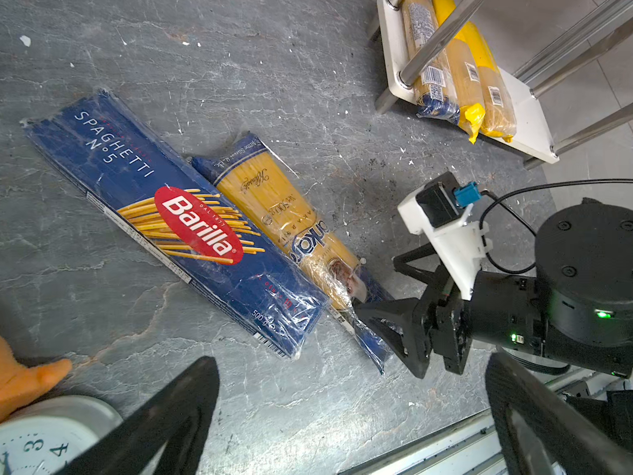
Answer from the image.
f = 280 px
Please give the horizontal and the vertical move that line up the jaws with the spaghetti bag at (128, 171). Roughly is fine. Spell it out.
=> seven inches left and one inch up
Advance the TCP 8.2 inches along its approach direction: would it remain short of the spaghetti bag at (128, 171)?
=> no
